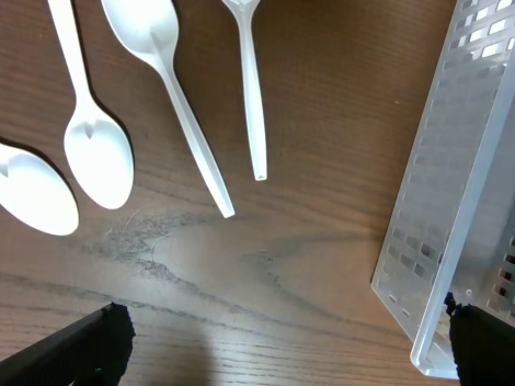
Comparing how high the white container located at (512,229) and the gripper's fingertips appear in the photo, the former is higher.
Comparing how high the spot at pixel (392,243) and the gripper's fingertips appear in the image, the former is higher.
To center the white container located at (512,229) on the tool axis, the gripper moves 18.4 cm to the right and 7.8 cm down.
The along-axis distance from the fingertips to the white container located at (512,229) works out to 17.7 cm.
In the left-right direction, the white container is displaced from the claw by 18.4 cm to the right.
